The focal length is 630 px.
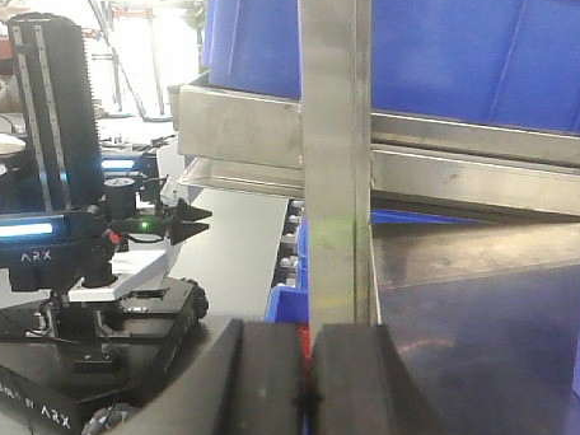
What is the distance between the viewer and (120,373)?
143.9 centimetres

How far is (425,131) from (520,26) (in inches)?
6.11

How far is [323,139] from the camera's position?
57.6 centimetres

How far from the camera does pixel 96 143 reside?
1.436 metres

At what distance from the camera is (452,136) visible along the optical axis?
620 millimetres

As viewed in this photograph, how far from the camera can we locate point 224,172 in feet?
2.137

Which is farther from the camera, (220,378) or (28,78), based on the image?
(28,78)

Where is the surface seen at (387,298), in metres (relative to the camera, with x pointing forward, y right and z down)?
(0.461, 0.071, 0.059)

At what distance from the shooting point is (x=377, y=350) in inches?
3.92

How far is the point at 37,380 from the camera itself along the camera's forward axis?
56.07 inches

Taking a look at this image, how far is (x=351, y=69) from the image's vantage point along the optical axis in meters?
0.553

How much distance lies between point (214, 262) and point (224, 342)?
211.5 centimetres

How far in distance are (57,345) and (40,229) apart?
451 mm

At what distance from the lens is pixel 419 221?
0.611m

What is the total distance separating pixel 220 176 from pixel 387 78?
203mm

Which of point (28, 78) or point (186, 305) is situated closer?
point (28, 78)

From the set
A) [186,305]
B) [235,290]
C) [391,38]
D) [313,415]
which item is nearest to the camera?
[313,415]

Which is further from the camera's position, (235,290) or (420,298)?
(235,290)

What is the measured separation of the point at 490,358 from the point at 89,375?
1.225 metres

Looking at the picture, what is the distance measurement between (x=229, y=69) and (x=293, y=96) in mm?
71

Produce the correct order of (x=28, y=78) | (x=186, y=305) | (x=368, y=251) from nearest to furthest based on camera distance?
(x=368, y=251) < (x=28, y=78) < (x=186, y=305)

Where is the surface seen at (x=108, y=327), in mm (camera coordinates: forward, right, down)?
(1525, -436, 265)

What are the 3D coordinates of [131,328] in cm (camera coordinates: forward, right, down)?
(155.2, -38.8, 27.3)
